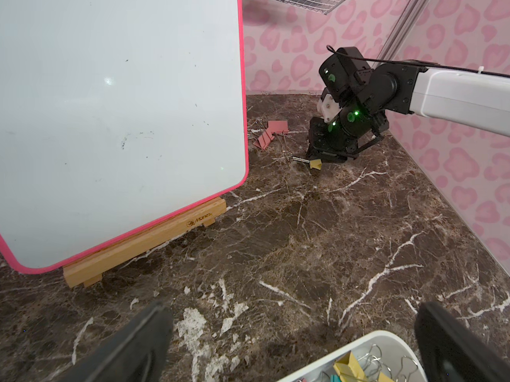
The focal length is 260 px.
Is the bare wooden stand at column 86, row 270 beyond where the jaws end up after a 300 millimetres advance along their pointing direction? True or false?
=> false
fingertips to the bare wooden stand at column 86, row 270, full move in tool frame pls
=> left 222 millimetres; down 130 millimetres; forward 140 millimetres
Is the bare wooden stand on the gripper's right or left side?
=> left
